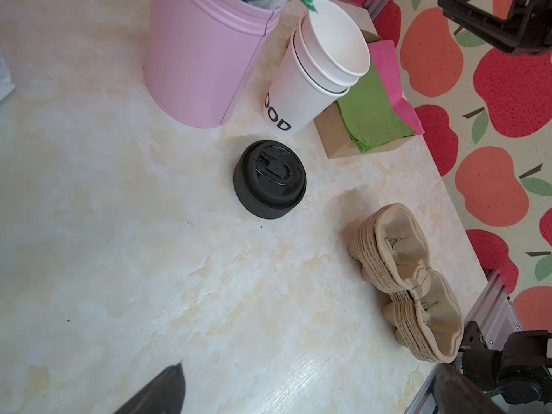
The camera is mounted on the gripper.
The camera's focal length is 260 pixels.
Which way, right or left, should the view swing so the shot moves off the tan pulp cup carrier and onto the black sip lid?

left

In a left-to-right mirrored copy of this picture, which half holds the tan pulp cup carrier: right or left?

left

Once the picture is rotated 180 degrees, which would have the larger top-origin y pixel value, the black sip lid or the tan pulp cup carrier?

the black sip lid

